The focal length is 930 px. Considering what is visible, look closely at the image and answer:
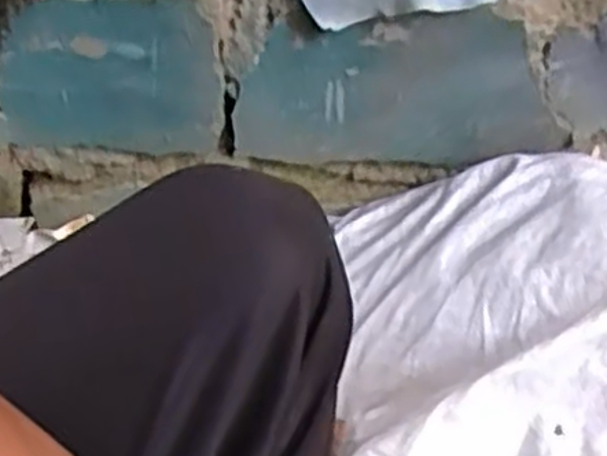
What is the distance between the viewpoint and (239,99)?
86.2cm

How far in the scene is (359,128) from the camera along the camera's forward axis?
0.88 m

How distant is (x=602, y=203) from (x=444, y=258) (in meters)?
0.13

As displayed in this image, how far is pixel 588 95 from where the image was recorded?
0.85 m

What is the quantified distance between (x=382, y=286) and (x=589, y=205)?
7.35 inches

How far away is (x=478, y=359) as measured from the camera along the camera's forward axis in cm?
79.2

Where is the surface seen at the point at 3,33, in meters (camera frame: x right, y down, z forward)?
(-0.275, -0.179, 0.823)

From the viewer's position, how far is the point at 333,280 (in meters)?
0.49

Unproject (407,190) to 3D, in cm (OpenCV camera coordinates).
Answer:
(9.7, -3.7, 91.0)

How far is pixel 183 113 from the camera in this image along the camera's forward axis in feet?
2.86

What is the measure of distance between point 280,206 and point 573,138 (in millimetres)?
511

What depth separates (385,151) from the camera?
0.90 metres

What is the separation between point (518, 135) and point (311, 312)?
1.561 feet

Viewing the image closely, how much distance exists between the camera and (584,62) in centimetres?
82.6

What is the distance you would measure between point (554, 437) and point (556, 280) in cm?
12.3

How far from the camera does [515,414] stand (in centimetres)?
75.6

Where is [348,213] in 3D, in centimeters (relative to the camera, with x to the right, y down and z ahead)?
(4.3, -1.5, 94.4)

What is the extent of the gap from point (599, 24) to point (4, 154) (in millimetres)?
571
